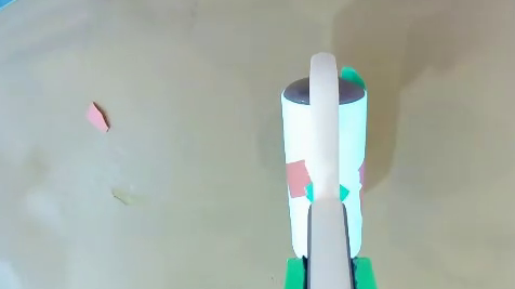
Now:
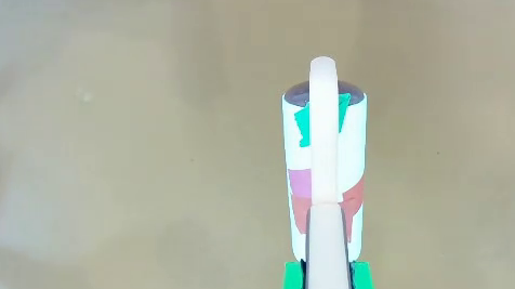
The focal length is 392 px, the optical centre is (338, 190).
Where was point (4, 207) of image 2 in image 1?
[73, 280]
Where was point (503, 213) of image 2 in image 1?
out of view
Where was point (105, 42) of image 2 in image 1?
[132, 132]
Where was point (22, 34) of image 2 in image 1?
[36, 112]
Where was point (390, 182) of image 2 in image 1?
out of view
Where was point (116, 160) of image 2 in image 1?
[180, 263]
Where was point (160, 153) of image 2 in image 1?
[230, 262]
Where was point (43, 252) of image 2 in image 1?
out of view
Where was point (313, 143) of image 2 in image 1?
moved
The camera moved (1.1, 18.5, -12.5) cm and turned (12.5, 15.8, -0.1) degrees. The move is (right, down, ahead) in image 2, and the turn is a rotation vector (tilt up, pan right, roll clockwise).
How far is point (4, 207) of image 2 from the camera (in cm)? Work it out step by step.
Match in image 1: (73, 280)
Lens distortion: too large to triangulate
Estimated depth ≈ 42.3 cm
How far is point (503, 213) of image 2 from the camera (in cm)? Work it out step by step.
Match in image 1: out of view, so can't triangulate
Estimated depth ≈ 46.9 cm
